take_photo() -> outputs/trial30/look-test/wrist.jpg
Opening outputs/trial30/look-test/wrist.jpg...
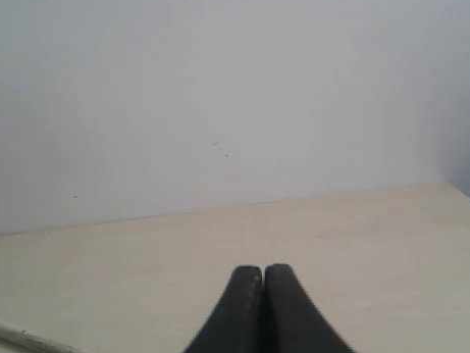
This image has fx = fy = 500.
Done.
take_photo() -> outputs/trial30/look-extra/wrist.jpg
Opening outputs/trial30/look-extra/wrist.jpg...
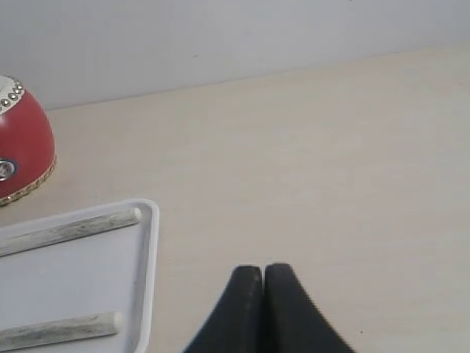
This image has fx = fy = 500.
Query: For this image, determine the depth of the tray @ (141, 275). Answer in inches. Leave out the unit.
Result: 15.5
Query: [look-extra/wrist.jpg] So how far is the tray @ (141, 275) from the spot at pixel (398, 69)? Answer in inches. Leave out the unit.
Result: 15.8
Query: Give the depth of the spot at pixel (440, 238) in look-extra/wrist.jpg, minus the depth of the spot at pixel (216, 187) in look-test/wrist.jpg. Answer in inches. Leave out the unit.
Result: -12.9
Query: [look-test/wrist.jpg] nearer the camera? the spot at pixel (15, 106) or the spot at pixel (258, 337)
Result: spot at pixel (258, 337)
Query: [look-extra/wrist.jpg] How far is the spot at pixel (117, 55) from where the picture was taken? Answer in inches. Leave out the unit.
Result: 26.1
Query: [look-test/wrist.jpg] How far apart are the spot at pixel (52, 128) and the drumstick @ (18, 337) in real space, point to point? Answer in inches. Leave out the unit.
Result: 10.3
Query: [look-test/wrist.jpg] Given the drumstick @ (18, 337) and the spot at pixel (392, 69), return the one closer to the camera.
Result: drumstick @ (18, 337)
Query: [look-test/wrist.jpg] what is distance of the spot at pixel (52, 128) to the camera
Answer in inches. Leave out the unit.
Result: 24.9
